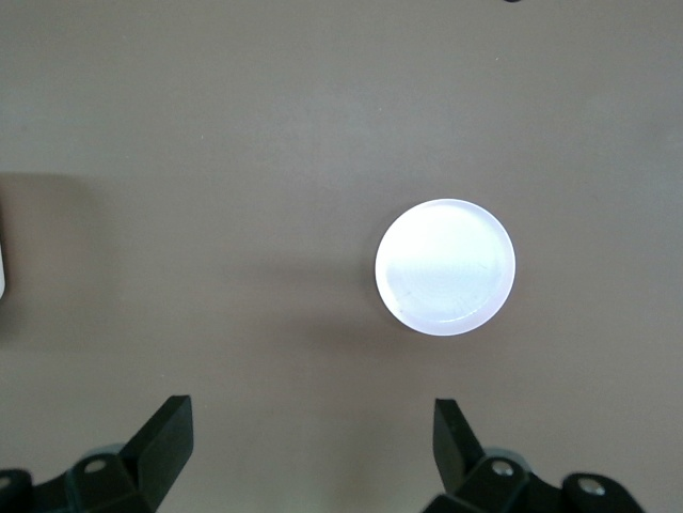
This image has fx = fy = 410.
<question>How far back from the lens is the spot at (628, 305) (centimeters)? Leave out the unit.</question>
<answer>56.5</answer>
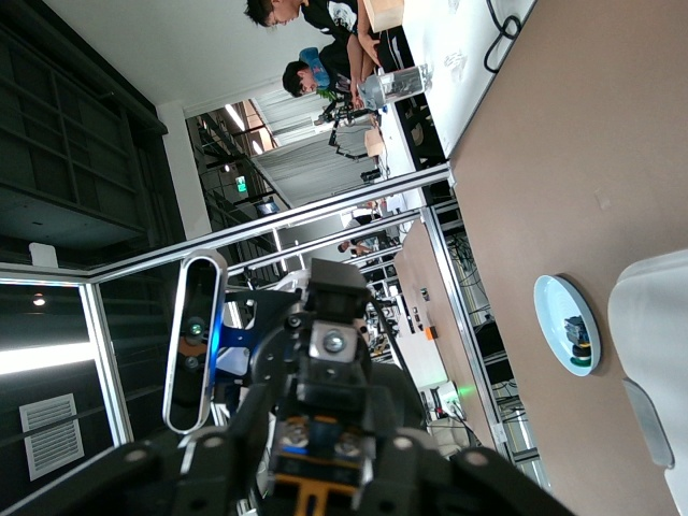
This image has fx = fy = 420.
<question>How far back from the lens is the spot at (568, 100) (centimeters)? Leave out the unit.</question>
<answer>55.9</answer>
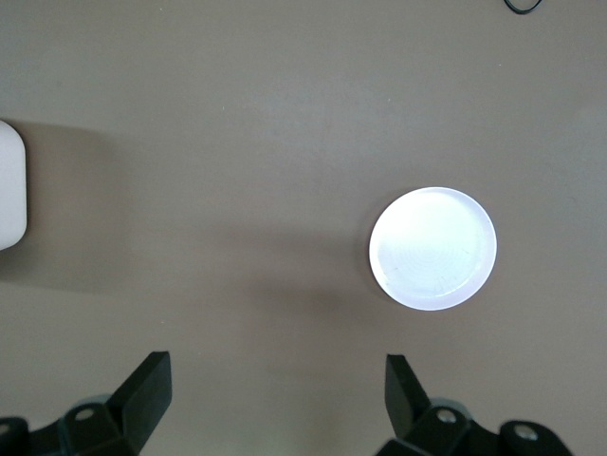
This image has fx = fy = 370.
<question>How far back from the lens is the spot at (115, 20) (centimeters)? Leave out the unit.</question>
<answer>52.2</answer>
